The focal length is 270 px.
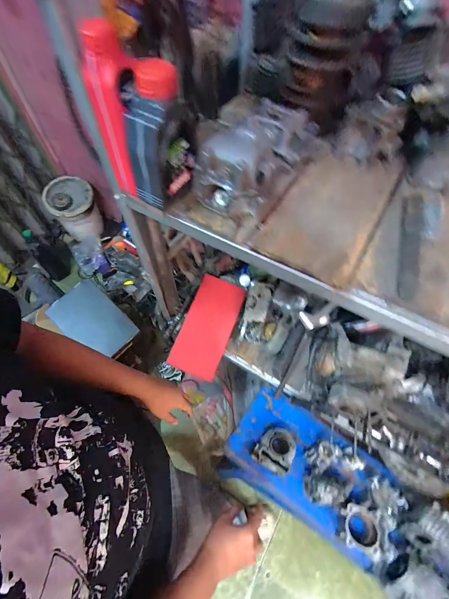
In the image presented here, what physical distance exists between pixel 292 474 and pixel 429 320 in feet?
2.200

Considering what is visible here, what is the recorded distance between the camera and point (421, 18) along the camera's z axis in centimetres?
49.7

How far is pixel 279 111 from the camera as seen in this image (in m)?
0.528

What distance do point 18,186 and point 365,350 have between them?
6.992 ft

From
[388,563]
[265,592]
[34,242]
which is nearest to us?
[388,563]

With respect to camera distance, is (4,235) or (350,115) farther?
(4,235)

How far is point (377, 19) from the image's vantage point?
545 millimetres

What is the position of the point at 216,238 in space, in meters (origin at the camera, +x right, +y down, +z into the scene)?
(-0.017, -0.109, 0.499)

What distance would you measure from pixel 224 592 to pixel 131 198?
4.612 feet

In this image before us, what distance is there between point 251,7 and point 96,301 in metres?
0.992

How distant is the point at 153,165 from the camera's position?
0.449 metres

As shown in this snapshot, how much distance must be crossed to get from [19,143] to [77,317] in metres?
1.172

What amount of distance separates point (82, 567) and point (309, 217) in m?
0.539

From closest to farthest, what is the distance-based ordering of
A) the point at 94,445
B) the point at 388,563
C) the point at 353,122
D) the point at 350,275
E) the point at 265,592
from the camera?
the point at 94,445 < the point at 350,275 < the point at 353,122 < the point at 388,563 < the point at 265,592

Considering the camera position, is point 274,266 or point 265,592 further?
point 265,592

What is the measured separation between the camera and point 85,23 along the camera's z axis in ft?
1.111

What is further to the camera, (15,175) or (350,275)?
(15,175)

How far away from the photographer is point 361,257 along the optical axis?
1.545 ft

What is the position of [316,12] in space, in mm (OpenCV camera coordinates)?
(150, -480, 503)

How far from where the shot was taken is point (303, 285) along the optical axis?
1.540 feet

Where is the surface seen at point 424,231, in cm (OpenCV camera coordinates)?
(32.1, -10.7, 47.2)

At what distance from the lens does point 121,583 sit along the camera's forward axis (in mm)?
279

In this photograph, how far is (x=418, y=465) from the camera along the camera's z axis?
784 mm
